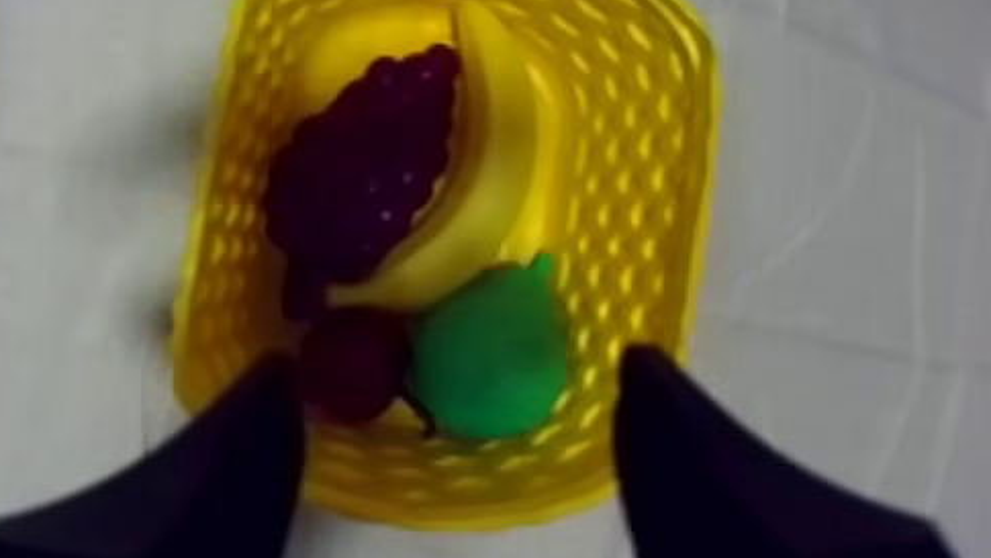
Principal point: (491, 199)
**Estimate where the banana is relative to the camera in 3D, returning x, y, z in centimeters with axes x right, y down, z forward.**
(0.7, -2.2, 34.4)

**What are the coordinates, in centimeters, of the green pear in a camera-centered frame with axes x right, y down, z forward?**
(-0.1, 6.0, 30.2)

